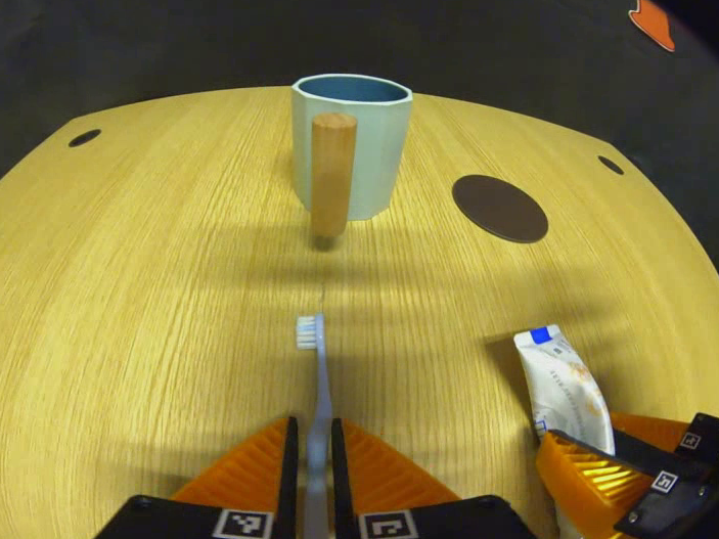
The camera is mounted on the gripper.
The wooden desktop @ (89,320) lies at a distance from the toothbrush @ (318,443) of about 0.164 metres.
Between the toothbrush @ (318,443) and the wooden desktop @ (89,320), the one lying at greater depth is the wooden desktop.
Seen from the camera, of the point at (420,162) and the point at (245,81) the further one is the point at (245,81).
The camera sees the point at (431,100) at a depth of 0.426 metres.
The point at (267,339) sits 0.165 metres from the camera.
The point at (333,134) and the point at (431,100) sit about 0.374 metres from each other.
